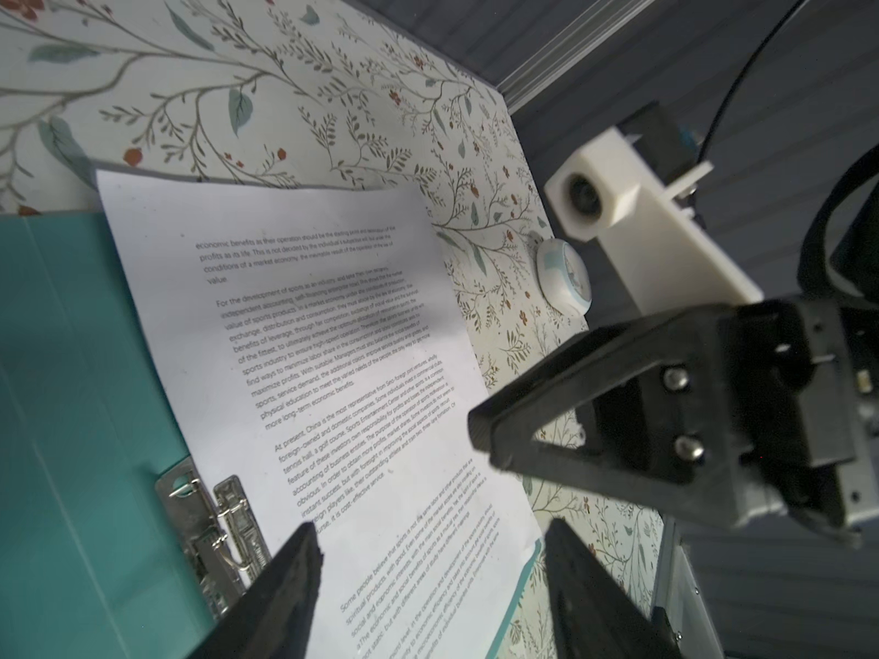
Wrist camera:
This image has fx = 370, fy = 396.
Reaching the sheet at (293, 294) means the fingers travel 7.8 centimetres left, 0.8 centimetres up and 14.2 centimetres forward.
In the left-right direction, the metal clip at (220, 536) is displaced from the claw by 8.8 centimetres left.
Ignoring sideways offset, the metal clip at (220, 536) is ahead of the fingertips along the gripper's axis by 4.2 centimetres.
